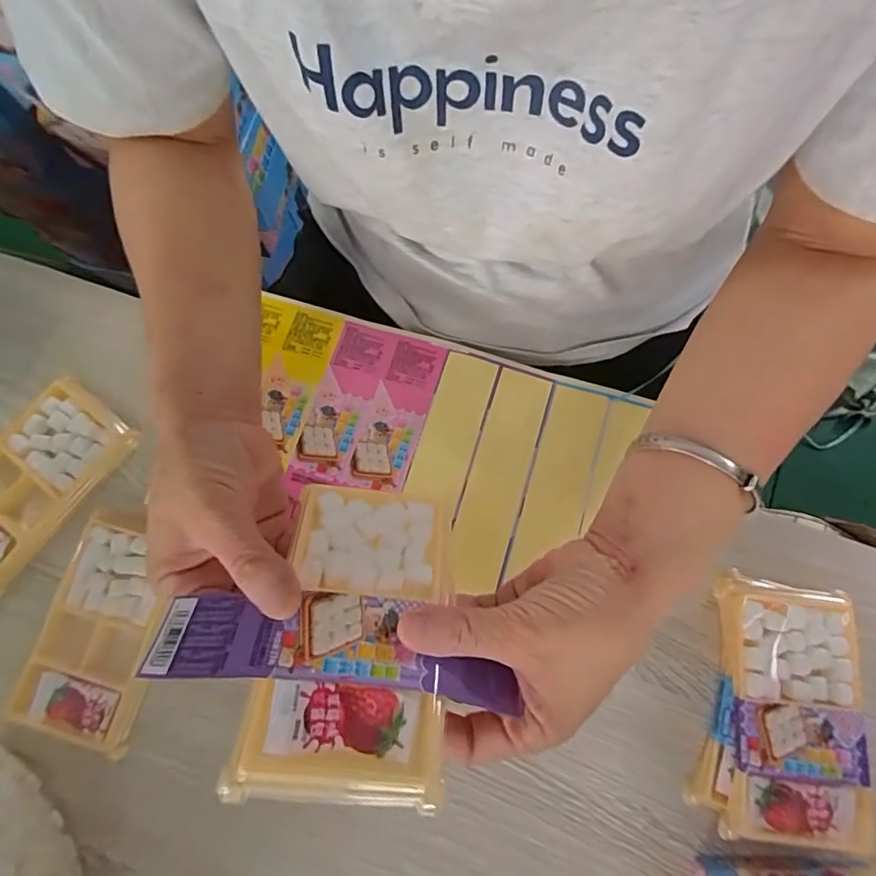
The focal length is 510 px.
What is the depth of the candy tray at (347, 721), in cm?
22.3
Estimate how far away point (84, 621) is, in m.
0.32
